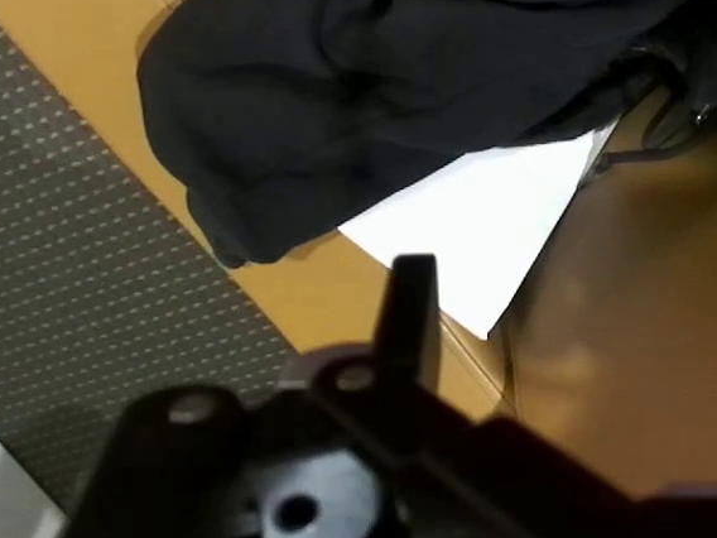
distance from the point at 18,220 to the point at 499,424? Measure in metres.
Around 1.495 metres.

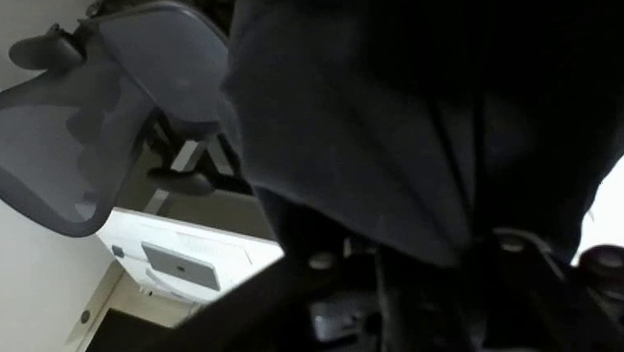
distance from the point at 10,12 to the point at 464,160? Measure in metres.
Around 2.233 metres.

